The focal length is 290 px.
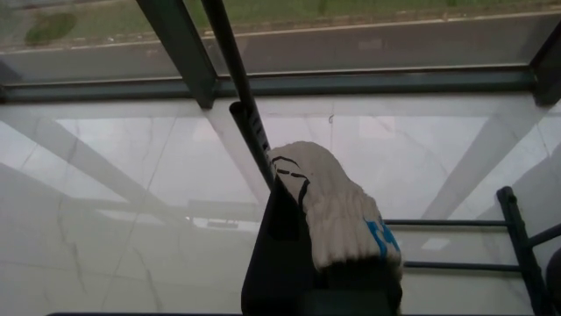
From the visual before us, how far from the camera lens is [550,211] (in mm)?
978

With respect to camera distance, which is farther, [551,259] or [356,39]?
[356,39]

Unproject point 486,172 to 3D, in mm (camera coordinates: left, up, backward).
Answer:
(-800, -54, -1079)

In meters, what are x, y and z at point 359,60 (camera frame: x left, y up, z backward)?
(-0.375, 0.448, -1.298)

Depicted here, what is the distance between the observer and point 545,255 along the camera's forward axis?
916 millimetres

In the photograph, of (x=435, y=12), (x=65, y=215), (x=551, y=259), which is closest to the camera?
(x=551, y=259)

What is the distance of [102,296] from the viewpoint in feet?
3.630

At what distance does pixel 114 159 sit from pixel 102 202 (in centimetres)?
23.4

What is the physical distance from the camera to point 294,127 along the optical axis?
1.342 m

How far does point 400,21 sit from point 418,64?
244 mm

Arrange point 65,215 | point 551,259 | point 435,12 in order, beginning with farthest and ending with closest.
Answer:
point 65,215 > point 435,12 > point 551,259

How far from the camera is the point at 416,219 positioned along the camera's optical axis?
1.016m

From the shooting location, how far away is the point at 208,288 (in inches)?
41.48

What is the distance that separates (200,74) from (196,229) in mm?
726

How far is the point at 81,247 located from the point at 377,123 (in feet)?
4.604

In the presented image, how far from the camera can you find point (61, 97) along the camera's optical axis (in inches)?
67.37

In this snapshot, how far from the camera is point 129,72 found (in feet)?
5.080

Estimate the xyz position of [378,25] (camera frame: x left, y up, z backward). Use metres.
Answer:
(-0.408, 0.537, -1.149)

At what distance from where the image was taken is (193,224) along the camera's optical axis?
1.194 metres

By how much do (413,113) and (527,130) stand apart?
16.94 inches

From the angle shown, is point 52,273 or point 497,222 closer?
point 497,222

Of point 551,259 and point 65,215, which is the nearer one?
point 551,259

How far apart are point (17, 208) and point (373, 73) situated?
184.6 cm
